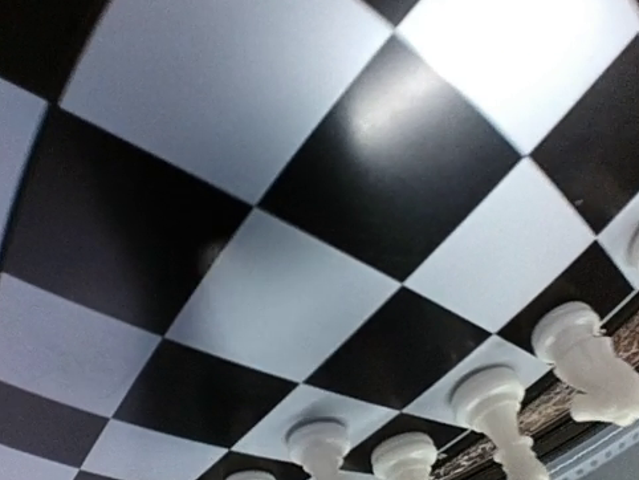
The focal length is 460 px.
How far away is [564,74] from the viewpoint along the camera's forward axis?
0.061 metres

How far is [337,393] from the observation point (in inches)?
3.85

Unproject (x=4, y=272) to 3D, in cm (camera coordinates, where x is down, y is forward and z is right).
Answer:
(0.5, 6.3, -5.2)

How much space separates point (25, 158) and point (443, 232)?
0.067 meters

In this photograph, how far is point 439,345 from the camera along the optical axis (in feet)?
0.310

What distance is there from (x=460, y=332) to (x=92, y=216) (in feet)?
0.246

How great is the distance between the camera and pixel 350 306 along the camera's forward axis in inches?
3.23

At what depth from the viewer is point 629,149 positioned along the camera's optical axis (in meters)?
0.072

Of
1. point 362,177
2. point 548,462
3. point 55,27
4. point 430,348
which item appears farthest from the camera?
point 548,462

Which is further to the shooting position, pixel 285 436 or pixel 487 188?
pixel 285 436

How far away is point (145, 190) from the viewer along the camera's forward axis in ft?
0.200

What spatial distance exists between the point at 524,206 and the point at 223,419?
7.8cm

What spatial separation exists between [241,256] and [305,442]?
0.056 metres

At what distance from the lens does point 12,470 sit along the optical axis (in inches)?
3.88

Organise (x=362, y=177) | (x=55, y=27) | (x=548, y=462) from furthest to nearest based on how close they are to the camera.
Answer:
(x=548, y=462) → (x=362, y=177) → (x=55, y=27)

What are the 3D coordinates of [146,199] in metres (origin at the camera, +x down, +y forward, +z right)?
(-0.006, 0.062, -0.025)

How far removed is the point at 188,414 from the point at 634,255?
108 mm

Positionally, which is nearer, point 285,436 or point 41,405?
point 41,405

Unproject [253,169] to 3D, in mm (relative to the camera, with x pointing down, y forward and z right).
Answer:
(-10, 63, -9)

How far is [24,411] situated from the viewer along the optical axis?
0.084m

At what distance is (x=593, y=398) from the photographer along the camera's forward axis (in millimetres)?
81
